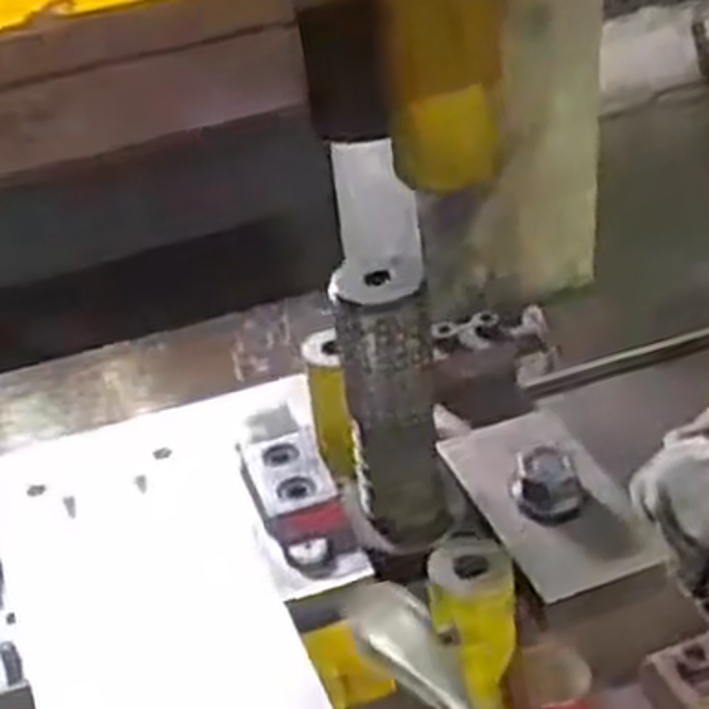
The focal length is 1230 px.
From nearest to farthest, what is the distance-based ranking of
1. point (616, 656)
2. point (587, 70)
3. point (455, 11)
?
point (455, 11), point (616, 656), point (587, 70)

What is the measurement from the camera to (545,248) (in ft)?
3.738

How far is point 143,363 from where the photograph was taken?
1530mm

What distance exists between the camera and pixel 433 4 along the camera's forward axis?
402 millimetres

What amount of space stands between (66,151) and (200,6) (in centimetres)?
6.8

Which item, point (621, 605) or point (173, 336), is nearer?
point (621, 605)

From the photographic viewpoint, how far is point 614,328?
1.175 metres

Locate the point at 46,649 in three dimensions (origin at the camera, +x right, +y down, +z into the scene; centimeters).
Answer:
(-14.4, 13.8, 56.6)

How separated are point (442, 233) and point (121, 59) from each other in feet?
2.350

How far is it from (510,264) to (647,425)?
23.6cm

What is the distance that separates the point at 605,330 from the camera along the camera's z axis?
1174mm

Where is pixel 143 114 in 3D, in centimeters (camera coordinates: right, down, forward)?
(-7.3, -8.3, 43.9)

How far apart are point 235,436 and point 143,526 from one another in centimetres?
8.1

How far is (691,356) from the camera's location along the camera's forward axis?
3.189 feet

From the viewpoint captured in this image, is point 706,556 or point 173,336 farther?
point 173,336

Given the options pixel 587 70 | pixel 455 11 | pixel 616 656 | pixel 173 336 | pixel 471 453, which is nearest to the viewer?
pixel 455 11

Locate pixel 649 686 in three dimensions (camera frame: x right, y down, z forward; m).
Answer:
(0.149, 0.167, 0.604)

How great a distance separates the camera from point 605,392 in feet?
3.206

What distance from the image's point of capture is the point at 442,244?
113.0 cm

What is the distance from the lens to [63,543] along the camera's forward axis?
63.0cm

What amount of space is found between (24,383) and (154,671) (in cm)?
104.1

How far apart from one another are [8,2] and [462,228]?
961 millimetres

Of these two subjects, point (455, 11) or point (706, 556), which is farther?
point (706, 556)
